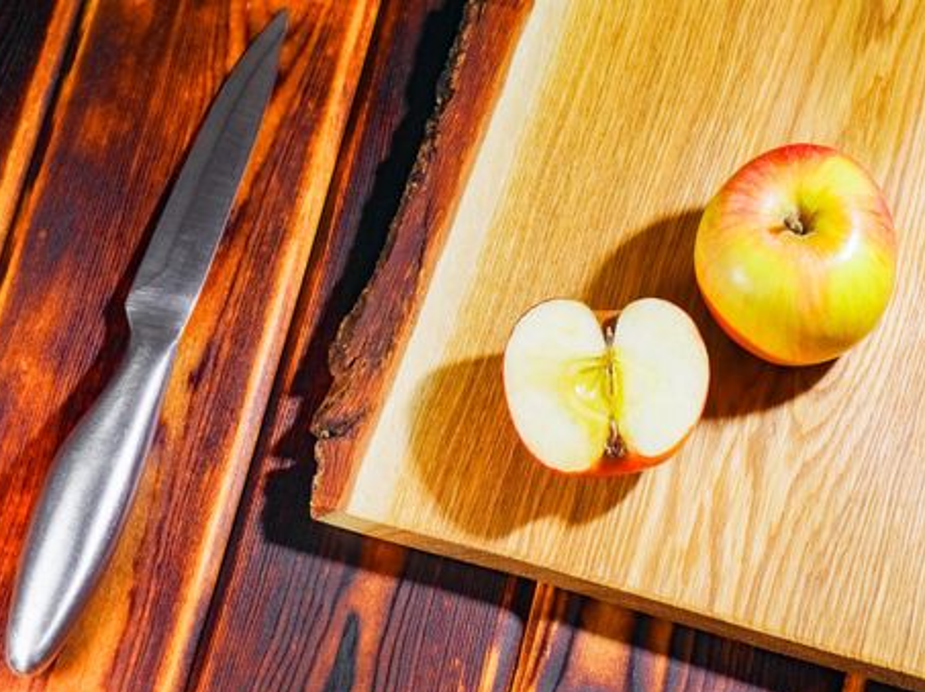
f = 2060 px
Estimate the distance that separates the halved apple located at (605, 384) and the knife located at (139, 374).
Roughly 167 mm.
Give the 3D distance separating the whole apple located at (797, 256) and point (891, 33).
Roughly 119 mm.
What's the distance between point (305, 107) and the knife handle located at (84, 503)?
Roughly 177 mm.
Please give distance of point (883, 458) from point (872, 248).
Roughly 74 mm.
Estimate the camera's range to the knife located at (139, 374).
Roughly 722 mm.
